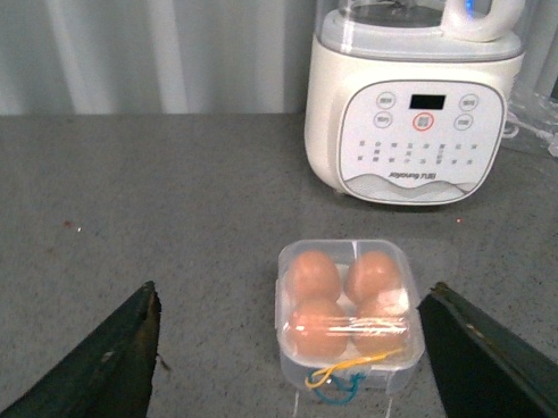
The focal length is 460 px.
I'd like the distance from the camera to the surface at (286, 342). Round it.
31 cm
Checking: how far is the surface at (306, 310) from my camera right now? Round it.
31 cm
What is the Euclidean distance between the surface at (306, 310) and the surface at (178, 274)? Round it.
16 cm
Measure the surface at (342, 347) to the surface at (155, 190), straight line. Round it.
33 cm
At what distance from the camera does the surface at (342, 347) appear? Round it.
30 cm
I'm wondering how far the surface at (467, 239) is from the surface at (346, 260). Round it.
19 cm
